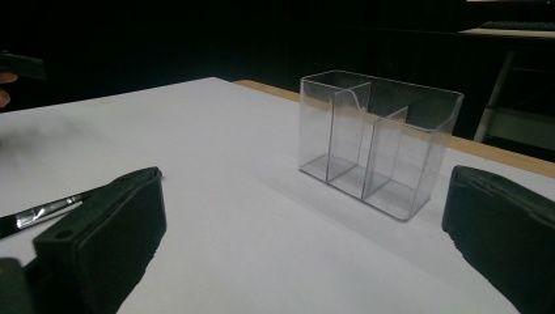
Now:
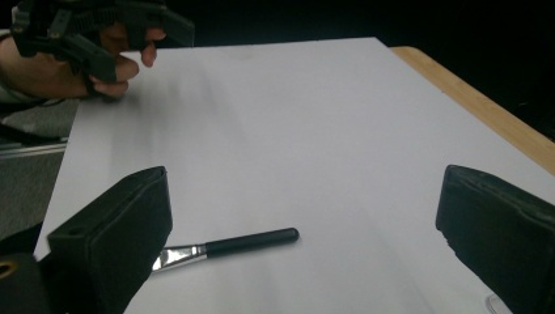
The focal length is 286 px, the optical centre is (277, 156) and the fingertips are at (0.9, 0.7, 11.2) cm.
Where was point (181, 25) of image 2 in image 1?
[29, 61]
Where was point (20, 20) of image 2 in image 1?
out of view
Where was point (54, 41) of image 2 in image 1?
out of view
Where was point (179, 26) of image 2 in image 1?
[28, 62]
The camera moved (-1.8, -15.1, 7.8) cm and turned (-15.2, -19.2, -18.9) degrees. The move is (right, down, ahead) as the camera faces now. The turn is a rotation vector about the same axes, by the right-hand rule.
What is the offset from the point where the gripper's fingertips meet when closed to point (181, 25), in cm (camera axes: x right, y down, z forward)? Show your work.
Match in image 1: (29, 61)
Lens distortion: small
Corrected for the turn = (29, 61) rotated by (15.2, 19.2, 18.9) degrees = (189, -65)
Parallax in y = -65 - 25 = -90 px
Pixels from centre = -65 - 156 = -221 px
Depth = (focal length * move down - pixels from centre * move ahead) / parallax = (286 * (-15.1) - (-221) * 7.8) / (-90) = (-4318.6 - (-1723.8)) / (-90) = -2594.8 / (-90) = 28.8 cm
Right of the camera ≈ -9.8 cm
Down from the camera ≈ -13.4 cm
Offset = (right, down, depth) - fingertips = (-9.8, -13.4, 28.8) - (0.9, 0.7, 11.2) = (-10.7, -14.1, 17.6) cm
Between the fingers? no
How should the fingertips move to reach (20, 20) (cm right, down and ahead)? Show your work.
Match in image 1: out of view, so can't triangulate
Depth by eye ≈ 21.9 cm
Right of the camera ≈ -19.8 cm
Down from the camera ≈ -10.6 cm
Offset = (right, down, depth) - fingertips = (-19.8, -10.6, 21.9) - (0.9, 0.7, 11.2) = (-20.7, -11.3, 10.7) cm
Between the fingers? no
